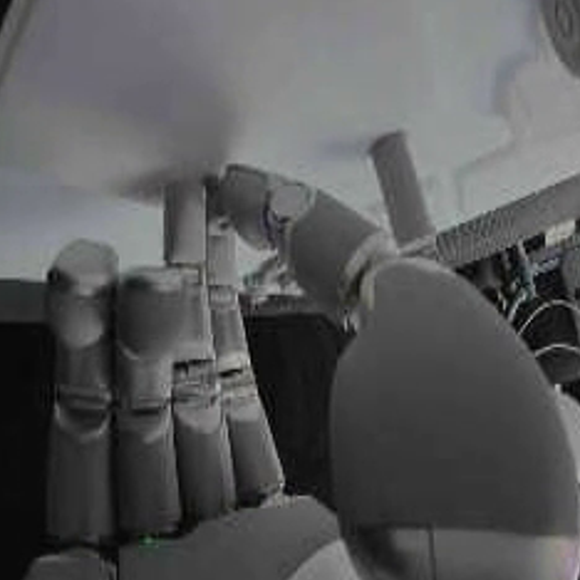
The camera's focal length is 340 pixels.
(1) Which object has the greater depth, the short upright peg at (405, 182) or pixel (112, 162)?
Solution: The short upright peg at (405, 182)
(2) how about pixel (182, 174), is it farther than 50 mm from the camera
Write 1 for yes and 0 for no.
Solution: 1
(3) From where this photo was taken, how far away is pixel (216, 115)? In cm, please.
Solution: Approx. 9.1 cm
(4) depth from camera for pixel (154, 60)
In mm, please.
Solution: Approx. 67 mm
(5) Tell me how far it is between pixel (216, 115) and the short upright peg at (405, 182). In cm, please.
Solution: Approx. 7.2 cm
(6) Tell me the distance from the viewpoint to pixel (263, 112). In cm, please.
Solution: Approx. 9.6 cm
